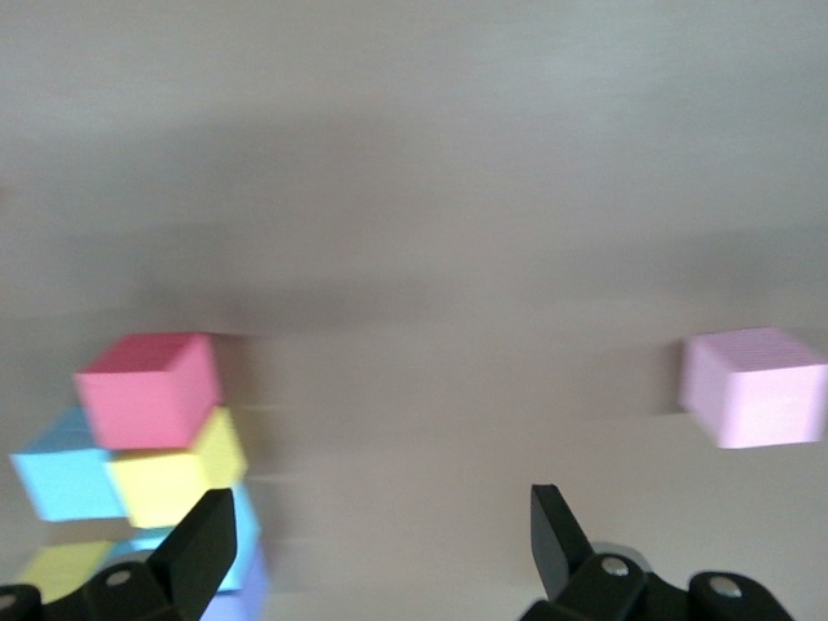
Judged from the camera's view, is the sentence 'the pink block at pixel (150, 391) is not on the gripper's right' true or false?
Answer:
true
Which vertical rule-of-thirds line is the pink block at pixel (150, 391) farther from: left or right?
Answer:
right
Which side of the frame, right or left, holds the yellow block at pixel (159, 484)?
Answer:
left
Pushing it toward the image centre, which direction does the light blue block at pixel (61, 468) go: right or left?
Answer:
right
